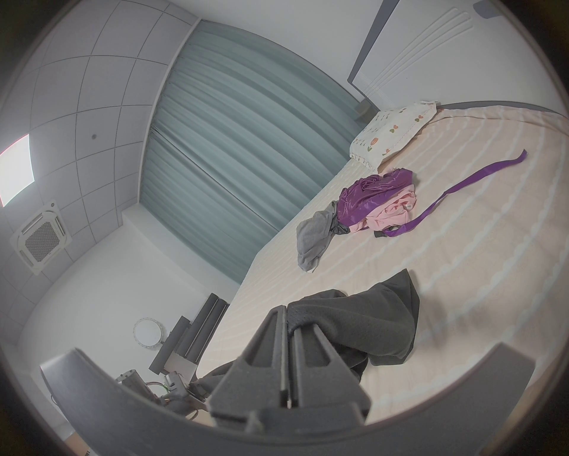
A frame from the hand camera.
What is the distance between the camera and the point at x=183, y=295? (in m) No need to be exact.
2.41 m
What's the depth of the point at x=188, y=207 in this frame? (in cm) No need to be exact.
220 cm
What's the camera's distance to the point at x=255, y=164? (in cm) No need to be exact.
165 cm
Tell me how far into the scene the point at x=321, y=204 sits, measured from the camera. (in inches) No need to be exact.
41 in
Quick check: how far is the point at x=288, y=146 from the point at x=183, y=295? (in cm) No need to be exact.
300 cm
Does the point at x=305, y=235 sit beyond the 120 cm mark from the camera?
no
